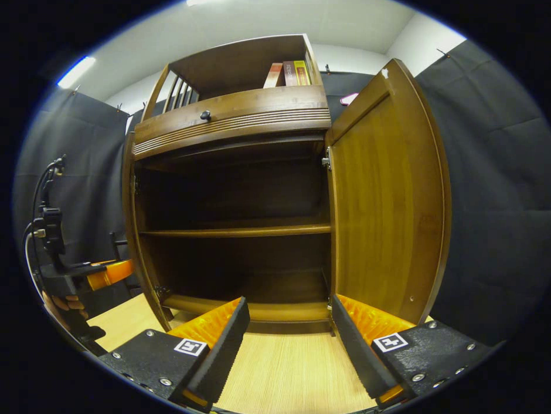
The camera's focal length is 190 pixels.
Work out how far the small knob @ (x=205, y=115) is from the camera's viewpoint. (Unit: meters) 0.343 m
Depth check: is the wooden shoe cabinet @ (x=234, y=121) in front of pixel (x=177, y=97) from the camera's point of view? Yes
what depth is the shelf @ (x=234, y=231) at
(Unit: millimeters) 372 mm
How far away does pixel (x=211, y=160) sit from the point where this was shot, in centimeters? 50.0 cm
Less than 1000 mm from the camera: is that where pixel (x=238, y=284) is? Yes
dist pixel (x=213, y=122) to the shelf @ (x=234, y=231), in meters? 0.271 m
